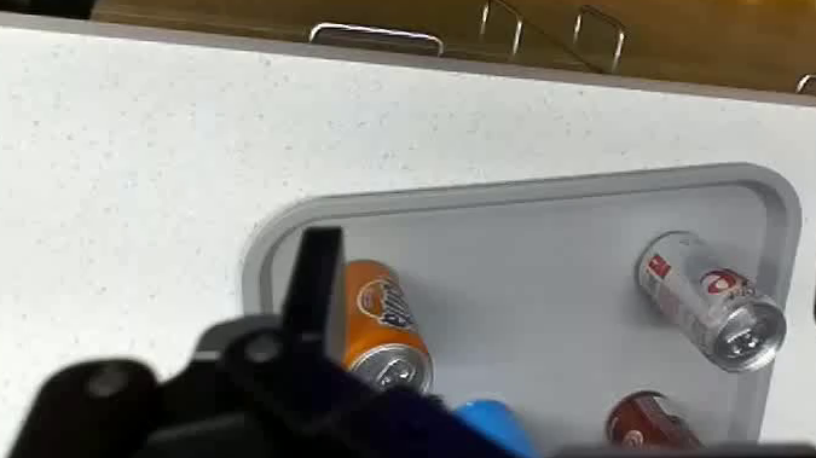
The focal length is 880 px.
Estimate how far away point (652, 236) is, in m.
0.654
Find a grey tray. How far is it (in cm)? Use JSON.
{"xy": [513, 255], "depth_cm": 63.2}
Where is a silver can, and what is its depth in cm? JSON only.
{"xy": [706, 297], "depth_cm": 58.3}
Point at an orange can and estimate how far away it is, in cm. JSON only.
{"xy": [385, 346], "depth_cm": 50.9}
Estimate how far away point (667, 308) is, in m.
0.616
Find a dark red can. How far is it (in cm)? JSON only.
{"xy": [647, 424], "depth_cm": 68.5}
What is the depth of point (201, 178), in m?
0.558
